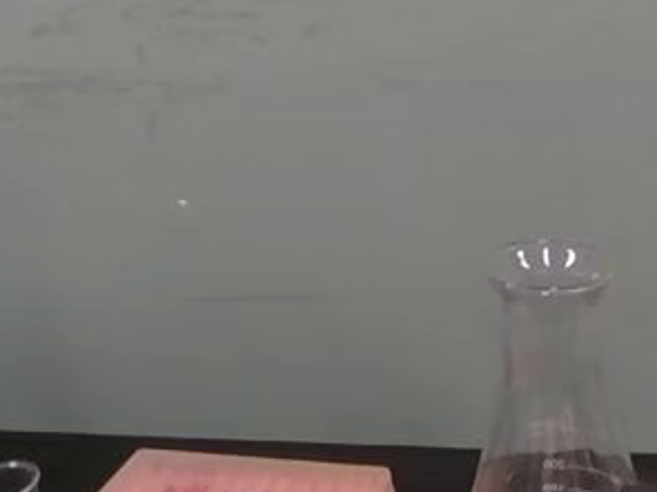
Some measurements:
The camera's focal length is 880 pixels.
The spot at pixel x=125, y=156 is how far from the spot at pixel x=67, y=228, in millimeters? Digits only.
95

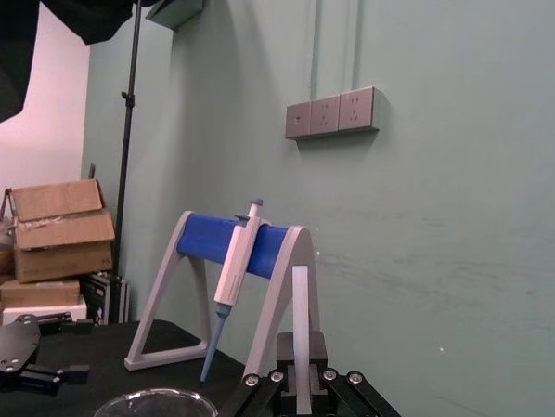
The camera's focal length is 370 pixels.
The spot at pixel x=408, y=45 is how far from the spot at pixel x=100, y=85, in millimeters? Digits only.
2193

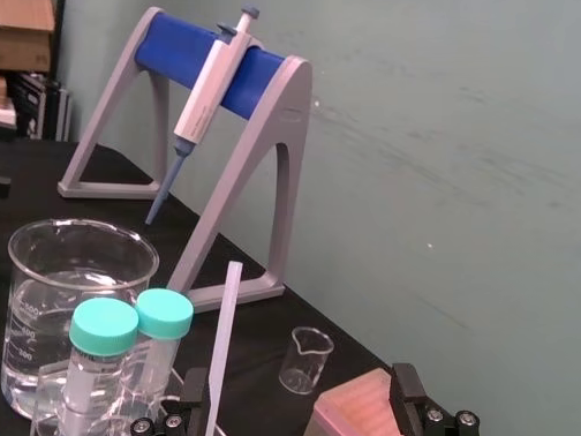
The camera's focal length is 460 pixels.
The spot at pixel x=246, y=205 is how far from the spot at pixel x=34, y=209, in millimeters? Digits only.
523

